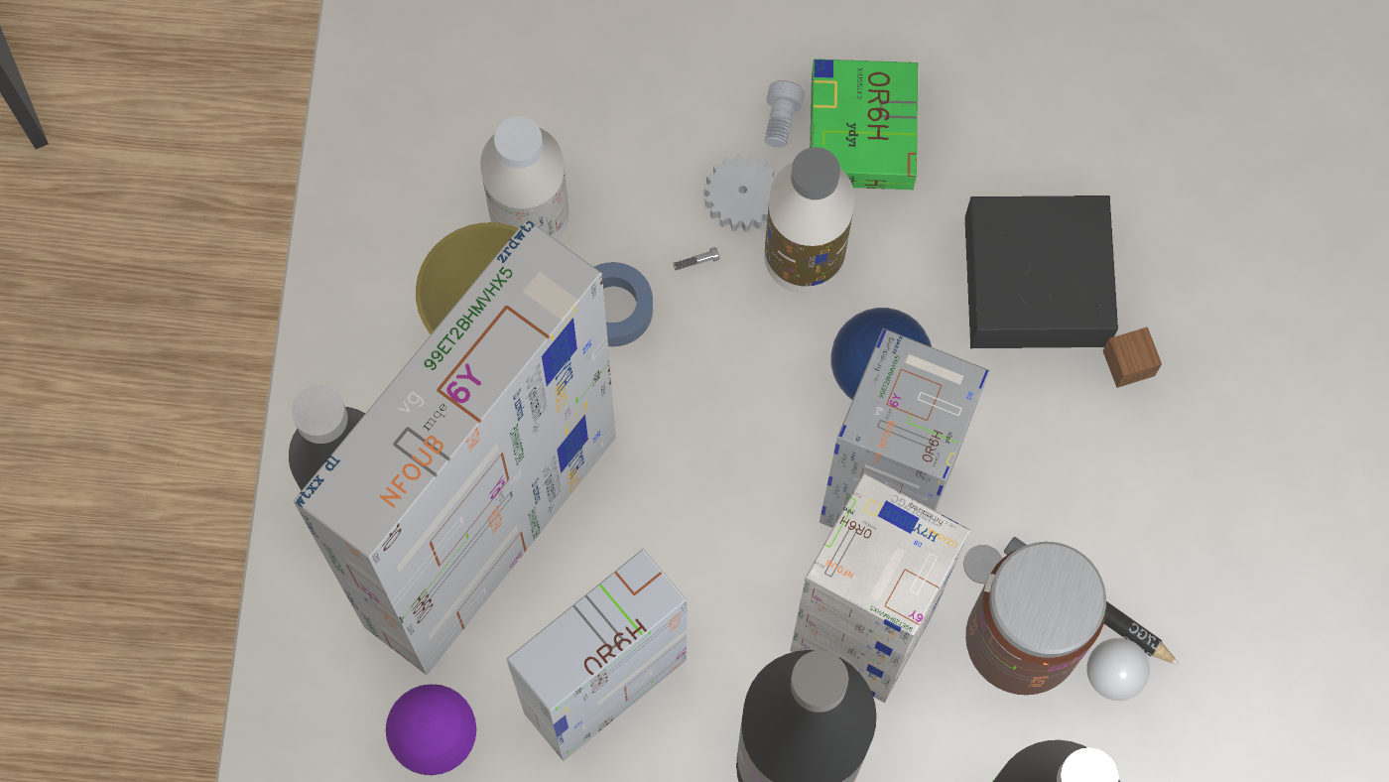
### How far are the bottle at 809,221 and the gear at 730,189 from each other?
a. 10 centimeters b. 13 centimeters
b

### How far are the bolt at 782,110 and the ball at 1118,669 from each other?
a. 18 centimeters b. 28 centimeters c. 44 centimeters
c

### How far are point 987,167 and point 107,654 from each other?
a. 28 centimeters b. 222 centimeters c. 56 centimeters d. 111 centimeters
d

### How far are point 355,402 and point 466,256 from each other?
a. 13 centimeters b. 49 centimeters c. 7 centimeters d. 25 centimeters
a

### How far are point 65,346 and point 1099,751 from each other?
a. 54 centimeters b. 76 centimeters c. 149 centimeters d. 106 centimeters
c

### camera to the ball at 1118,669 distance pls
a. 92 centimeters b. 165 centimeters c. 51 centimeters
b

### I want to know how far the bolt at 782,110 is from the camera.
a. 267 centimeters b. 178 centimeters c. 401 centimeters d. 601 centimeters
b

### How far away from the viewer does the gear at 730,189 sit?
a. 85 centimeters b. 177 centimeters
b

